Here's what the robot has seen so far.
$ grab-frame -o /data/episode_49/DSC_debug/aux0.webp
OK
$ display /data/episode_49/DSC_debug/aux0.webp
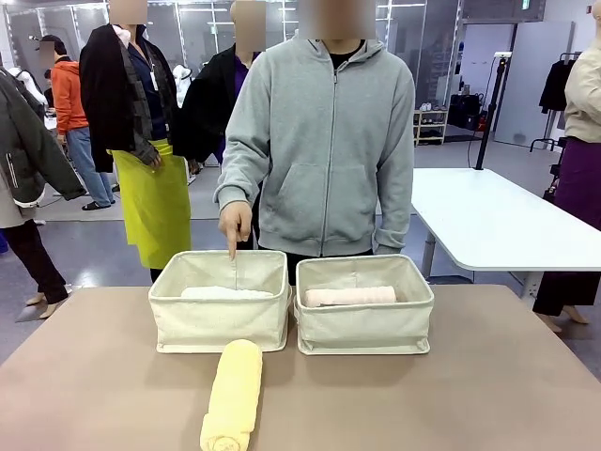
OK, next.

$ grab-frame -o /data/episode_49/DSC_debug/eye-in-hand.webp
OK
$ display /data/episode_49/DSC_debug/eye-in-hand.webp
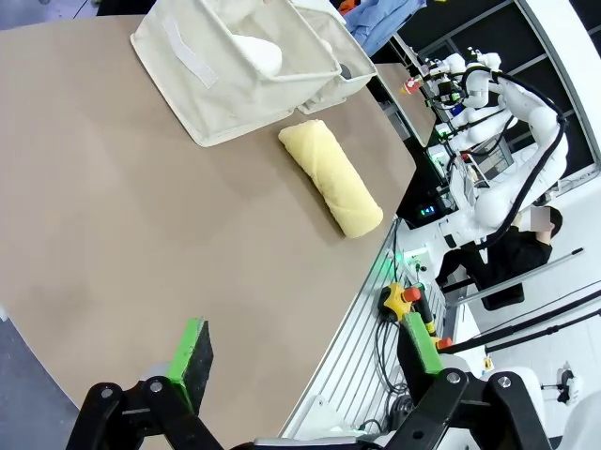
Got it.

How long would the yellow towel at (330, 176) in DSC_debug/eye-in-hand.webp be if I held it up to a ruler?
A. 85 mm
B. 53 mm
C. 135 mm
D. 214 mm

D.

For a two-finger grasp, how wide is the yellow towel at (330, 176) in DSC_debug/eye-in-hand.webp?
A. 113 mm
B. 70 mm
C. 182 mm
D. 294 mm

B.

